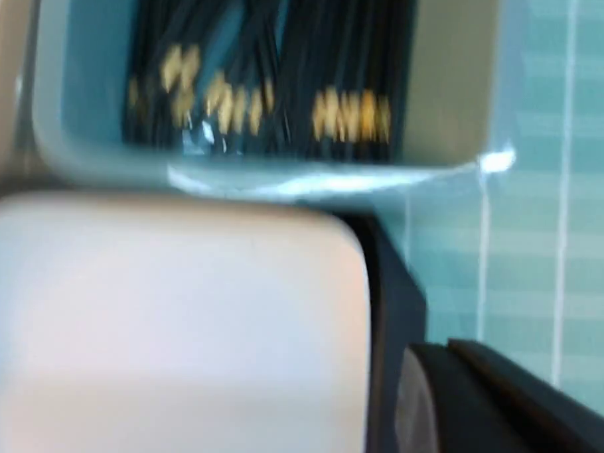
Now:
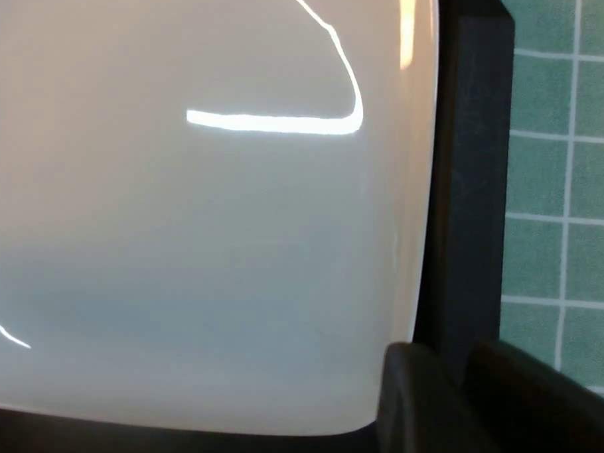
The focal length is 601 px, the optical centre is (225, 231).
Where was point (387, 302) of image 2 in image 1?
out of view
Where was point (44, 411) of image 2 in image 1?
out of view
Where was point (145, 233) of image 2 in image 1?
out of view
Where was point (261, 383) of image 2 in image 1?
out of view
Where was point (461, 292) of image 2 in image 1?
out of view
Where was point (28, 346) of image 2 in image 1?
out of view
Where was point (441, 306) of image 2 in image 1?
out of view
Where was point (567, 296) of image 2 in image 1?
out of view
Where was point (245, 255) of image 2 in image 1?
out of view
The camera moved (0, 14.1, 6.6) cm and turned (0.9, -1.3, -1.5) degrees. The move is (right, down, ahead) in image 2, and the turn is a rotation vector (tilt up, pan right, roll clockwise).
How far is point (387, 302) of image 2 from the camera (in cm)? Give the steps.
Match in image 1: out of view, so can't triangulate
Estimated depth ≈ 28.0 cm
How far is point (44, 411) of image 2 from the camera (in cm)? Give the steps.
Match in image 1: out of view, so can't triangulate
Estimated depth ≈ 27.4 cm
